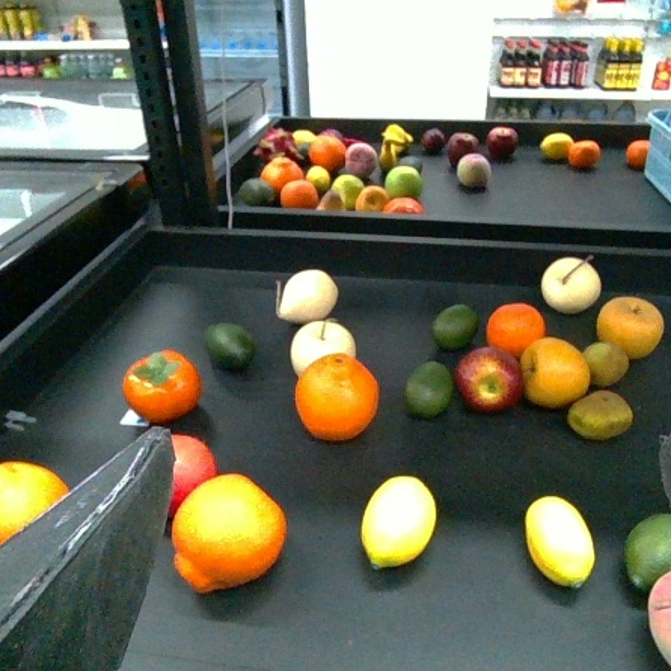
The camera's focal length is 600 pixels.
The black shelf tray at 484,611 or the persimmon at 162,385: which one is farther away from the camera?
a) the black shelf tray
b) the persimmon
b)
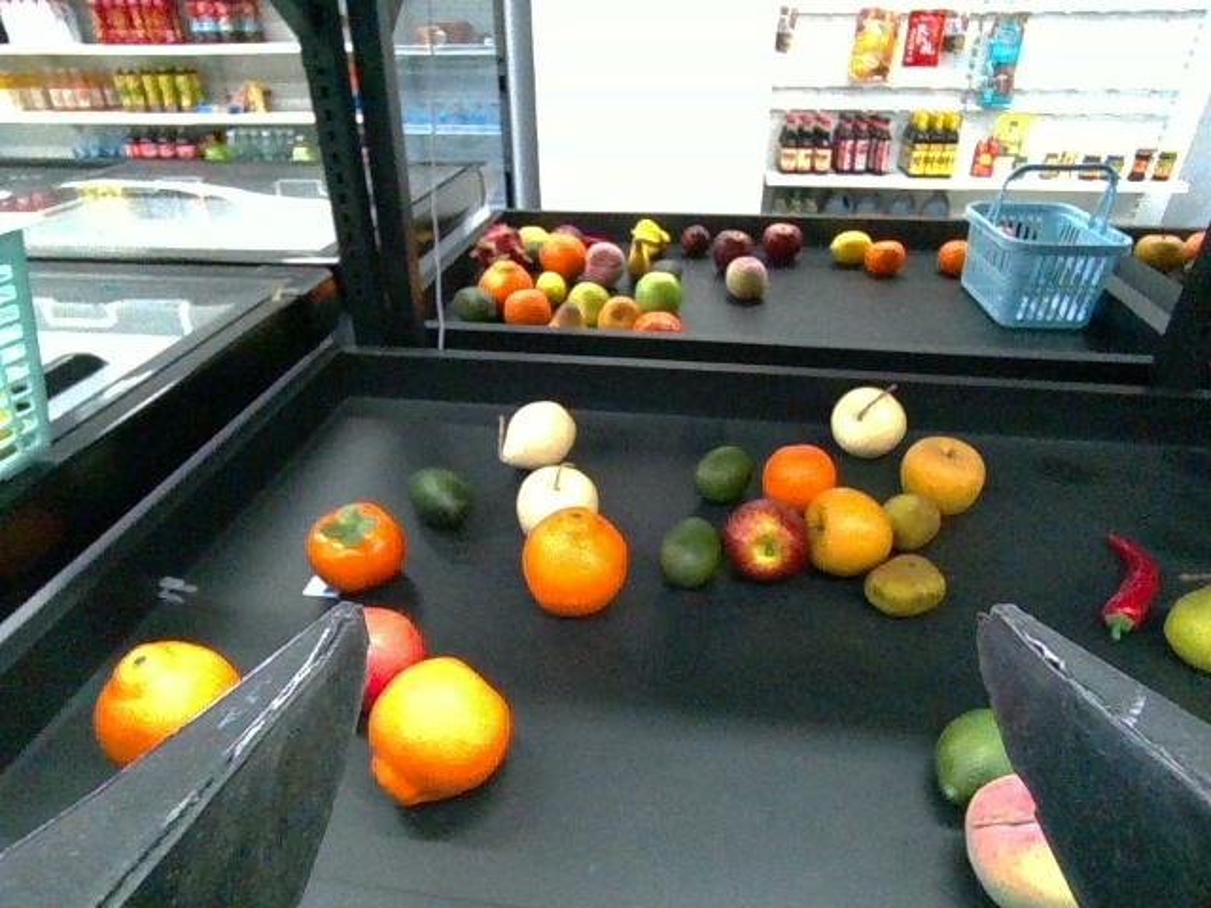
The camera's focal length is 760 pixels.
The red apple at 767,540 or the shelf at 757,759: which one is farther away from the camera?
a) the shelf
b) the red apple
b)
